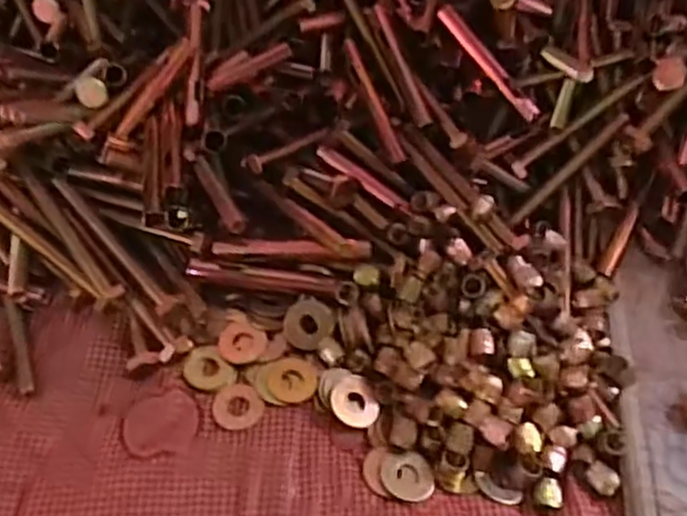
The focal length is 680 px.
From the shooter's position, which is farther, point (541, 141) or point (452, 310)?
point (541, 141)

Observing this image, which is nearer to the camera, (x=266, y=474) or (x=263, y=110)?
(x=266, y=474)

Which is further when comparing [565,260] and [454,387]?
[565,260]

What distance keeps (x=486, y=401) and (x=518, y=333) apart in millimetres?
37

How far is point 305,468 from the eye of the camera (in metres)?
0.304

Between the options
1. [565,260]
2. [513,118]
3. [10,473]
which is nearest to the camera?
[10,473]

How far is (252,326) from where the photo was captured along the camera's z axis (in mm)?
348

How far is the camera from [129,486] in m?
0.291

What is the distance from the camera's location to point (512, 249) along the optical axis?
35.3 cm

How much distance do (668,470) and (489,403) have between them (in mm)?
85

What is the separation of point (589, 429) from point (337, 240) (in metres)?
0.150

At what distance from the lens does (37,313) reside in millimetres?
346

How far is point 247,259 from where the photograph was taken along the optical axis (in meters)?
0.357

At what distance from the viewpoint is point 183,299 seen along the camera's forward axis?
0.332 m

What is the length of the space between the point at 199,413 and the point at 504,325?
0.153 meters

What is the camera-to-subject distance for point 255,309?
1.171 ft

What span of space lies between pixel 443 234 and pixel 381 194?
43mm

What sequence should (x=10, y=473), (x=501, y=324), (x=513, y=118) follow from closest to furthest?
(x=10, y=473), (x=501, y=324), (x=513, y=118)

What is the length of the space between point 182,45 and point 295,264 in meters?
0.145

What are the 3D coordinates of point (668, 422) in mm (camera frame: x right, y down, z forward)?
(155, 79, 334)

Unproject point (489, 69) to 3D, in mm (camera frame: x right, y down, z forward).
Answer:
(86, -111, 404)

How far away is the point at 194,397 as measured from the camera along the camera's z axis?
32.1 centimetres

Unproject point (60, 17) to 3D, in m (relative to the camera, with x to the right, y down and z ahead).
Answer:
(-0.181, -0.154, 0.422)
